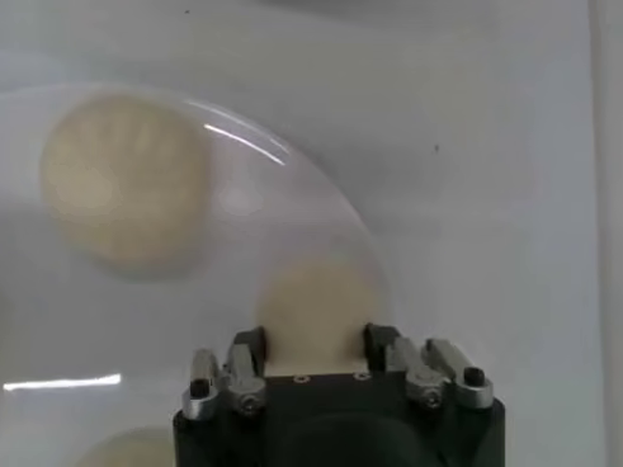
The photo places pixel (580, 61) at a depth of 14.4 inches.
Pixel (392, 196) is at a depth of 11.7 inches.
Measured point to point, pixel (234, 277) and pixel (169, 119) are 4.0 inches apart.
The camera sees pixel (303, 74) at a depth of 11.1 inches.
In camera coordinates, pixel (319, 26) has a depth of 11.3 inches.
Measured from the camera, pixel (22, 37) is 9.0 inches away.
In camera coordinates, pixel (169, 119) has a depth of 9.4 inches.
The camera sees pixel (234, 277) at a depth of 10.4 inches.
